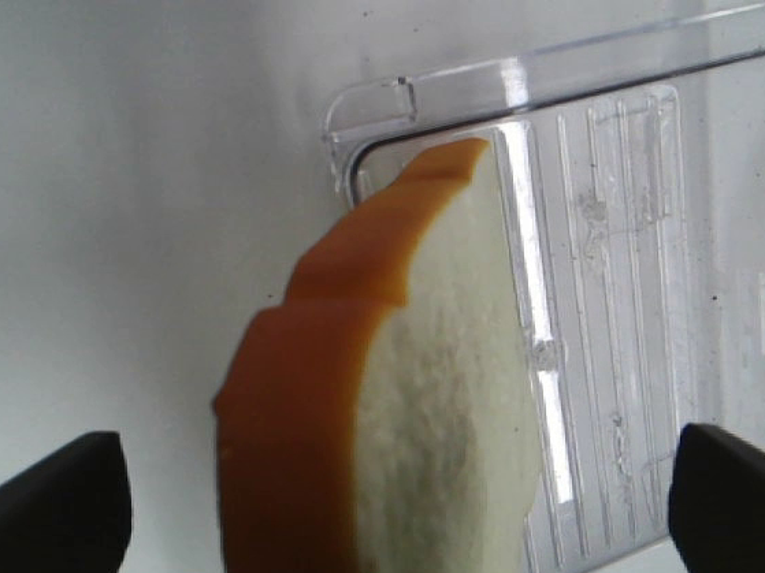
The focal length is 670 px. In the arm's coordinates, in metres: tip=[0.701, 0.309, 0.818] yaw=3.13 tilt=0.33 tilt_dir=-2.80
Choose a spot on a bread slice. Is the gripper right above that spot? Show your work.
Bread slice: pixel (379, 431)
Going straight down, the gripper lands at: (399, 475)
Error right in the picture ≈ -0.011 m
Error up in the picture ≈ 0.021 m
Picture right, in the arm's axes = (cos(yaw), sin(yaw)) = (cos(3.13), sin(3.13)) = (-1.000, 0.012)
Picture up, in the arm's axes = (-sin(yaw), cos(yaw)) = (-0.012, -1.000)
Move = error right · picture right + error up · picture up = -0.011 · (-1.000, 0.012) + 0.021 · (-0.012, -1.000) = (0.011, -0.021) m
New position = tip + move = (0.701, 0.309) + (0.011, -0.021) = (0.712, 0.288) m
Distance to move = √(0.011² + (-0.021)²) = 0.024 m
Lined up (within 0.02 m)? 0.024 ≥ 0.02, so no
